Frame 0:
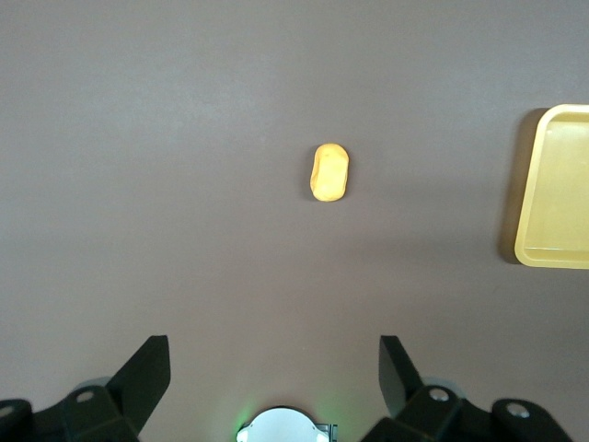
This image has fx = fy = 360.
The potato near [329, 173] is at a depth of 55.8 cm.
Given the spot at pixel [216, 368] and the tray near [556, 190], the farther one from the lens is the spot at pixel [216, 368].
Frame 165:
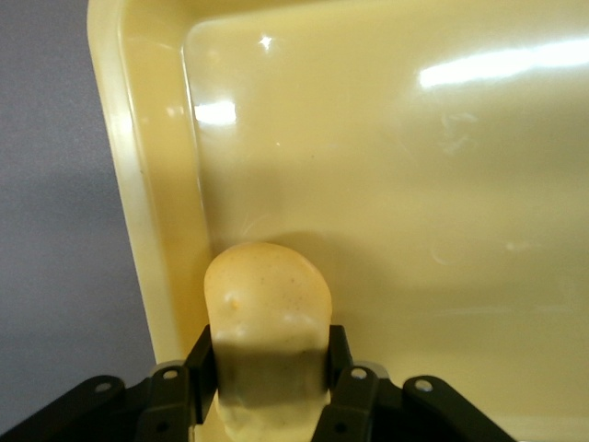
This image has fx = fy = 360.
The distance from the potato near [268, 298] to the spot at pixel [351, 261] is 6.2 cm.
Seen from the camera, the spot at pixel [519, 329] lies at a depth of 17.7 cm.
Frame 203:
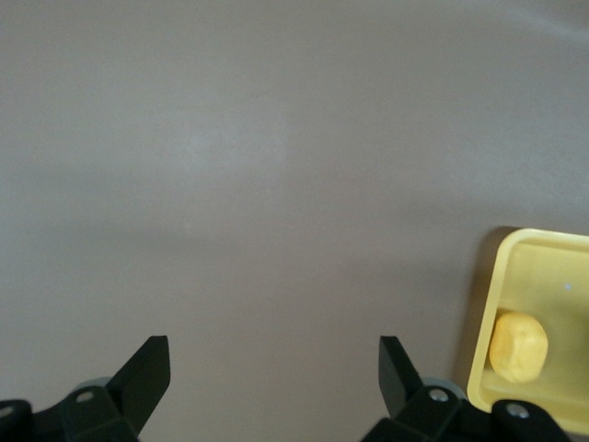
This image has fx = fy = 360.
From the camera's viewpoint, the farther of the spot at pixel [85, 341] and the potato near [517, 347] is the spot at pixel [85, 341].
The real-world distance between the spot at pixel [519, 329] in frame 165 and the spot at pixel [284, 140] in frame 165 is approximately 14.9 cm.
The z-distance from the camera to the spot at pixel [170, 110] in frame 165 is 16.6 cm.
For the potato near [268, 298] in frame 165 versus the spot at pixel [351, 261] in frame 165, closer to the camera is the potato near [268, 298] in frame 165.
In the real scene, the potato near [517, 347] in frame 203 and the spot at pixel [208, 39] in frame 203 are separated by 58.1 cm, point to point.
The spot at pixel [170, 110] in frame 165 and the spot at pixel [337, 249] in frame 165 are 10.4 cm apart.
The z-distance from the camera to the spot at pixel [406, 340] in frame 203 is 51.0 cm.
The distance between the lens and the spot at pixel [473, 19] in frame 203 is 44.2 cm.
